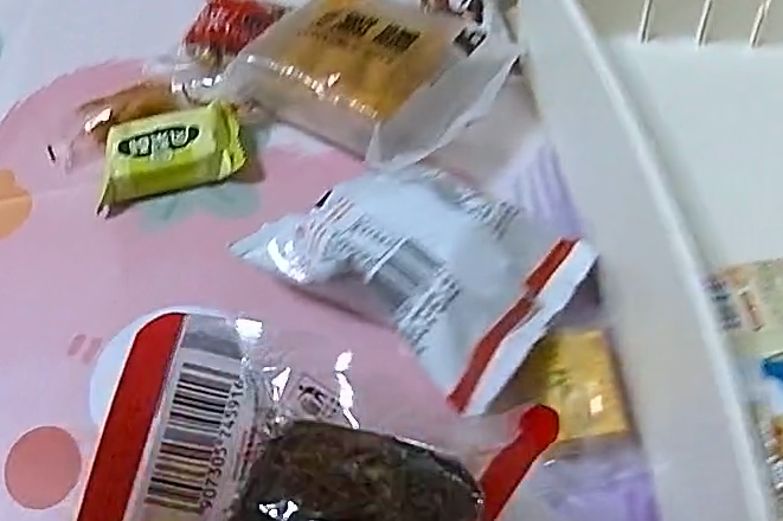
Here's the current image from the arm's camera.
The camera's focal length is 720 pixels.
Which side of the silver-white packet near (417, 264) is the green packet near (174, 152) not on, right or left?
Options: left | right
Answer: right
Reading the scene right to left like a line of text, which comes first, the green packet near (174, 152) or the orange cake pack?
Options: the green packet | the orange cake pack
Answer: the orange cake pack
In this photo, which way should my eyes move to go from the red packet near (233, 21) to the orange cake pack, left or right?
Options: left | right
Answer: right
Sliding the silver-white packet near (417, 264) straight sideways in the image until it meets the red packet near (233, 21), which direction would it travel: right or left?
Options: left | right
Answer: left
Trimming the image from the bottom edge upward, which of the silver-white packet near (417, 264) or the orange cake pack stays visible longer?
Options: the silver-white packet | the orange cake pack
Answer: the orange cake pack
